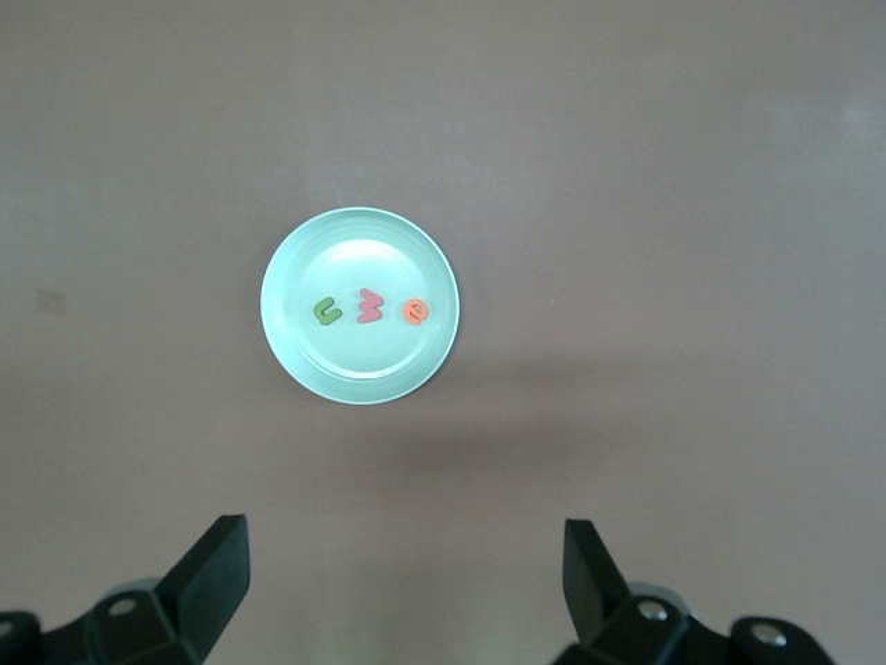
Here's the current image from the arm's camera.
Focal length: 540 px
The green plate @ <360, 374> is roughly 0.201 metres across.
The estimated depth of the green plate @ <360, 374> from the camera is 0.562 metres.
